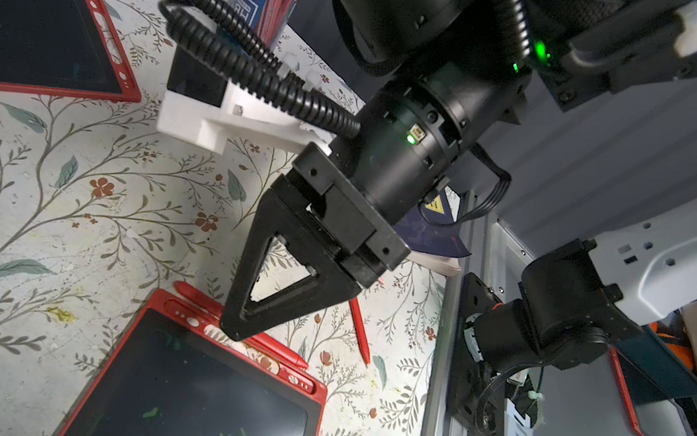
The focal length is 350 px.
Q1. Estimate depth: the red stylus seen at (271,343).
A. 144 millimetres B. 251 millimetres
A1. B. 251 millimetres

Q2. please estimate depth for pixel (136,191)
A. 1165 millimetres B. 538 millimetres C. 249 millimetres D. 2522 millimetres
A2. C. 249 millimetres

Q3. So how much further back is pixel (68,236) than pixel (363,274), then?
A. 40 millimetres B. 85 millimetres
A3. A. 40 millimetres

